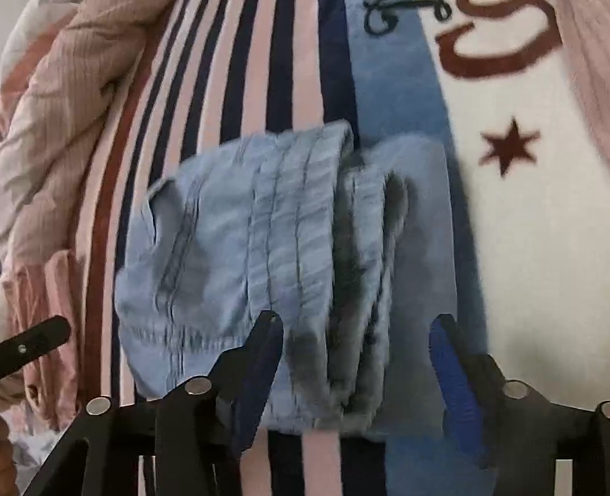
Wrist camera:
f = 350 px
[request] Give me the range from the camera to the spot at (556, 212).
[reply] It's roughly 0.153 m from the lens.
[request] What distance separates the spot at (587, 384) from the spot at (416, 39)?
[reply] Estimated: 0.266 m.
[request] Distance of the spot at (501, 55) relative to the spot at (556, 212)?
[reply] Roughly 0.118 m.
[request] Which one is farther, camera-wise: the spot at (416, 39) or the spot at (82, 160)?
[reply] the spot at (82, 160)
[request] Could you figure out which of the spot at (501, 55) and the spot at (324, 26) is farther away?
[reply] The spot at (324, 26).
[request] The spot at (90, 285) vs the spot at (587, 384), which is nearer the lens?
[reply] Closer: the spot at (587, 384)
